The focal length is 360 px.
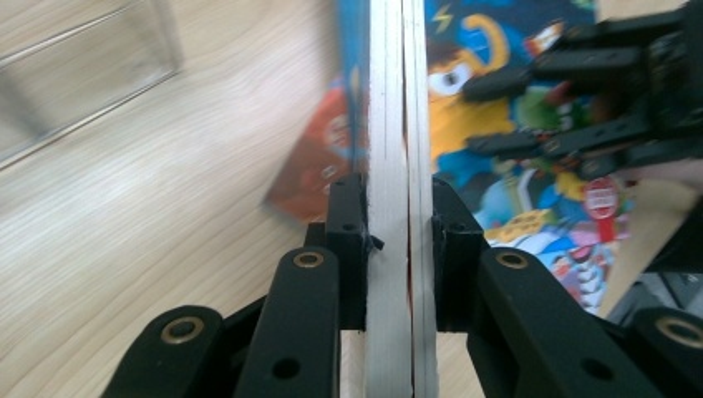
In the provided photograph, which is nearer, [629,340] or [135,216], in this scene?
[629,340]

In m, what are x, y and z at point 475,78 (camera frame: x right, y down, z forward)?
(0.077, -0.075, 0.224)

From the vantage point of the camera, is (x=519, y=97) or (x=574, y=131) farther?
(x=519, y=97)

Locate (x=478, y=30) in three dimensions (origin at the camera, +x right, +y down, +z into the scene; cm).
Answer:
(8.7, -11.6, 24.7)

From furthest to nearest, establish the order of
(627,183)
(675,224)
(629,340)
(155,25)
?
1. (675,224)
2. (627,183)
3. (155,25)
4. (629,340)

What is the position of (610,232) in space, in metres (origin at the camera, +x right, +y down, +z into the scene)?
(0.200, 0.026, 0.275)

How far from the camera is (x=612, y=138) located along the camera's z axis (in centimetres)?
19.7

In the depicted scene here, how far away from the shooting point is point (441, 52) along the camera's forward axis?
0.236m

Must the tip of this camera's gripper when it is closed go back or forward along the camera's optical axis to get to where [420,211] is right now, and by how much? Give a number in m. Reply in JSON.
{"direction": "back", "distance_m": 0.022}

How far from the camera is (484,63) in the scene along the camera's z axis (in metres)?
0.246

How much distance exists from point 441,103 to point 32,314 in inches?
10.17

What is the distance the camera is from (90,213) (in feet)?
0.639

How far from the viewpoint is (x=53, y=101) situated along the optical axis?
0.635 ft

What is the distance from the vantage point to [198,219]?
211 mm

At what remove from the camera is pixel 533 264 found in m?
0.073

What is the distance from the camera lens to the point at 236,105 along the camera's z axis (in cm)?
22.3

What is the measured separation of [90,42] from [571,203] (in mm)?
325

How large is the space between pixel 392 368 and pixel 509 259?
35 millimetres

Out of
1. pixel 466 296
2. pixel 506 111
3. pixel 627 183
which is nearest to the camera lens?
pixel 466 296

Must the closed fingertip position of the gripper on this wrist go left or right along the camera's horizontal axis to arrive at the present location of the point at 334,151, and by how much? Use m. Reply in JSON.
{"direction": "left", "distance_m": 0.020}

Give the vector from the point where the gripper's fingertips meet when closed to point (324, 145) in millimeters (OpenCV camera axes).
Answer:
(-26, -34, 104)

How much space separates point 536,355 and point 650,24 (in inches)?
9.52

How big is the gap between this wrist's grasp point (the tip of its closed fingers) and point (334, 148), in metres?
0.113

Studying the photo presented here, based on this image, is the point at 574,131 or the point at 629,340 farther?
the point at 574,131

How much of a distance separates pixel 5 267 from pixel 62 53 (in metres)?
0.117

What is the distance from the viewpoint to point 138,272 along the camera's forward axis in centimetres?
19.9

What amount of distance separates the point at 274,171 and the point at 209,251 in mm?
61
